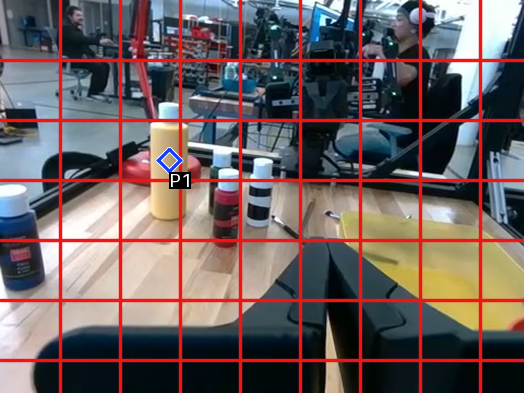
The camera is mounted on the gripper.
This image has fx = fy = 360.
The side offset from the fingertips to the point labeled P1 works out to 18.5 centimetres to the left.
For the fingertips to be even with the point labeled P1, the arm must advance 38.5 centimetres.
